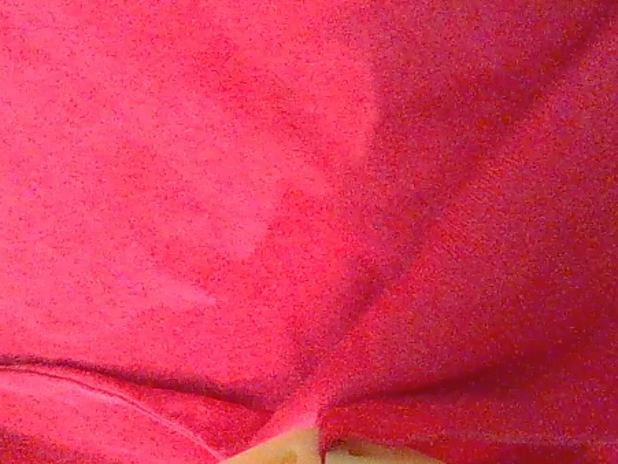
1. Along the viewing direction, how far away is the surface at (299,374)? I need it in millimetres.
Approx. 153 millimetres
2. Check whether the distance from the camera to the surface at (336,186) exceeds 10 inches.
No
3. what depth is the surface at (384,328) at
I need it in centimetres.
Approx. 11.4 centimetres
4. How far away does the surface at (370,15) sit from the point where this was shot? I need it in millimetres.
Approx. 102 millimetres
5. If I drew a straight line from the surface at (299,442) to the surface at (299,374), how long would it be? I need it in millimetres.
Approx. 71 millimetres
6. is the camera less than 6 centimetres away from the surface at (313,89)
No
